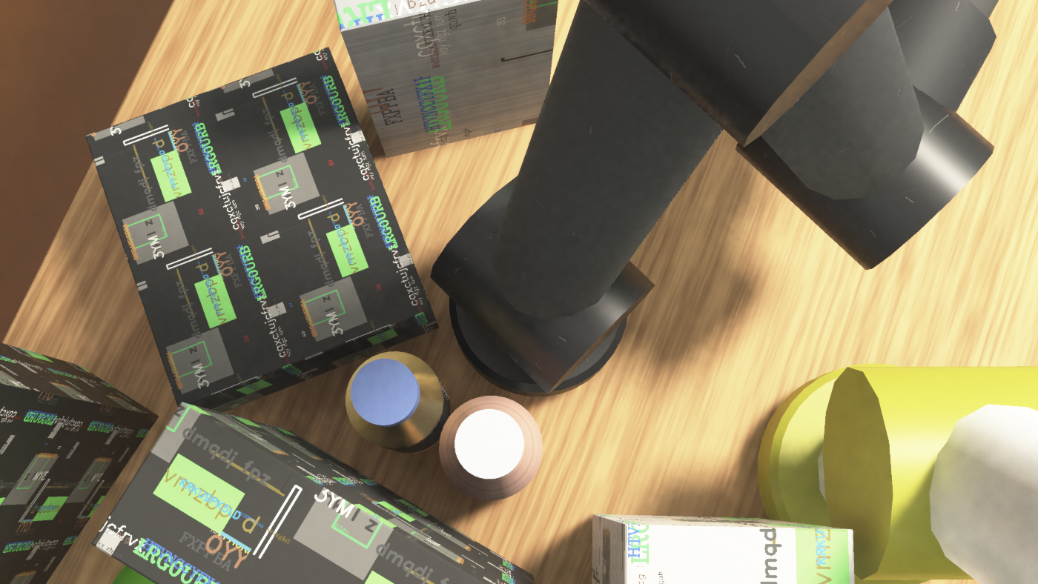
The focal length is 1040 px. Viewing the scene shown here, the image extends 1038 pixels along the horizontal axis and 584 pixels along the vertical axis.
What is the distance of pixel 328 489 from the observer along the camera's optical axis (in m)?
0.39

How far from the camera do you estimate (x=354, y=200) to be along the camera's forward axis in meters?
0.56

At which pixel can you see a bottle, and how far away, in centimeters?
[491, 448], 45.2 centimeters

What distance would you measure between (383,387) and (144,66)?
11.65 inches

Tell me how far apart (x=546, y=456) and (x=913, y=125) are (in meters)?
0.28

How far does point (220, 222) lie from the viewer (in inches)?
21.75

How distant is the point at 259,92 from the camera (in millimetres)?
566

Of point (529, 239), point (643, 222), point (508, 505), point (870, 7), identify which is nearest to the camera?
point (870, 7)

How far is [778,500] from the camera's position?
55.8 cm

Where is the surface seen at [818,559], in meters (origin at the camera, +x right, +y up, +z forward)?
(0.122, -0.108, 0.423)

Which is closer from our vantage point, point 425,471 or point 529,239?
point 529,239

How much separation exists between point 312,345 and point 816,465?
10.82 inches

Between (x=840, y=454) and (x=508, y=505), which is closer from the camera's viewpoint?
(x=840, y=454)

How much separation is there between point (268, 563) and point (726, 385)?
30.7 centimetres

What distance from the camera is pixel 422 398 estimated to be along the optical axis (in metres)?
0.49

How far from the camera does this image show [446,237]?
0.62m

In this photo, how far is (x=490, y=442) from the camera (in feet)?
1.49

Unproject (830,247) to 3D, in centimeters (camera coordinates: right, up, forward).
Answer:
(18.4, 2.6, 61.8)
